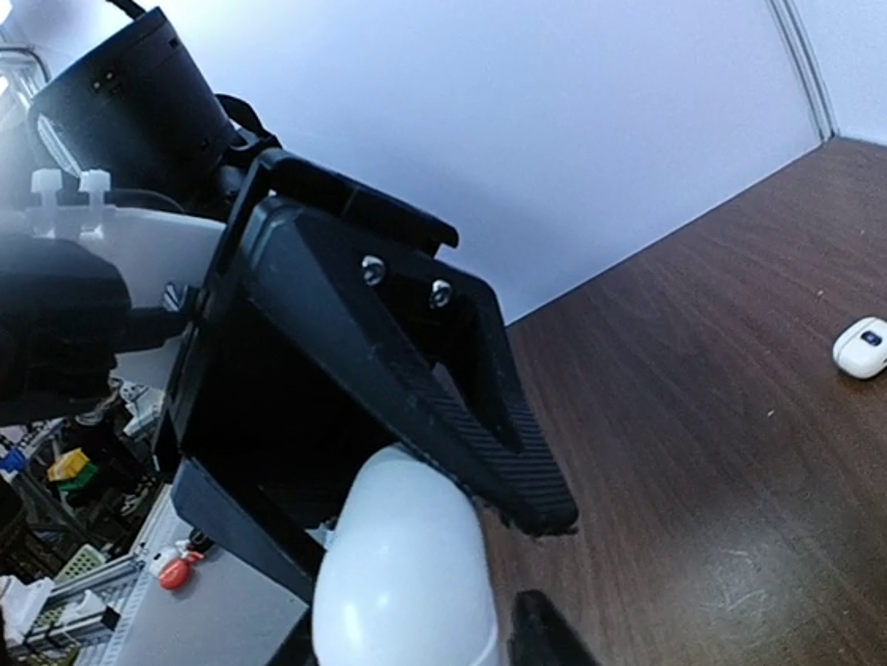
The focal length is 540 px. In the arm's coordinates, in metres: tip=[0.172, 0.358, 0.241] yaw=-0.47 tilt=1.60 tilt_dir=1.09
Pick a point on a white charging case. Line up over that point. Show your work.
White charging case: pixel (865, 349)
Going straight down, the gripper lands at: (430, 619)
Offset right in the picture ≈ 0.253 m
Offset up in the picture ≈ 0.208 m
Picture right, in the arm's axes = (cos(yaw), sin(yaw)) = (cos(-0.47), sin(-0.47)) = (0.892, -0.453)
Picture up, in the arm's axes = (-sin(yaw), cos(yaw)) = (0.453, 0.892)
Move = offset right × picture right + offset up × picture up = 0.253 × (0.892, -0.453) + 0.208 × (0.453, 0.892) = (0.320, 0.071) m
New position = tip + move = (0.172, 0.358) + (0.320, 0.071) = (0.492, 0.429) m
Length of the move = √(0.320² + 0.071²) = 0.328 m
Already lined up (within 0.02 m)? 0.328 ≥ 0.02, so no
